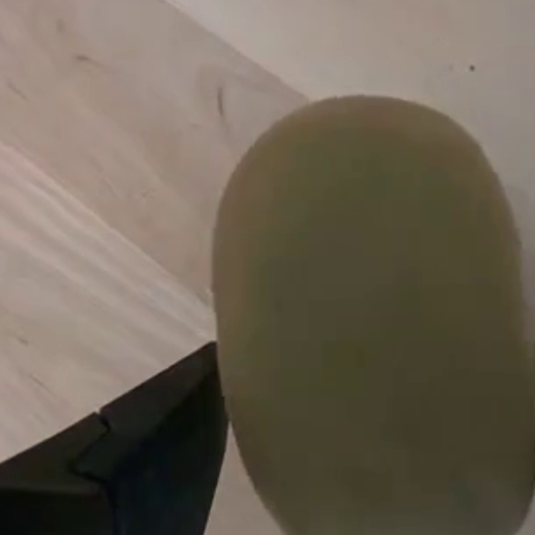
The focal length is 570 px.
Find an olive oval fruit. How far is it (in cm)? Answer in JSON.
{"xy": [372, 327], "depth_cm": 7.9}
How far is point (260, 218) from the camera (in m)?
0.08
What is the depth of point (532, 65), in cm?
11.2
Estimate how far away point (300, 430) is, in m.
0.08
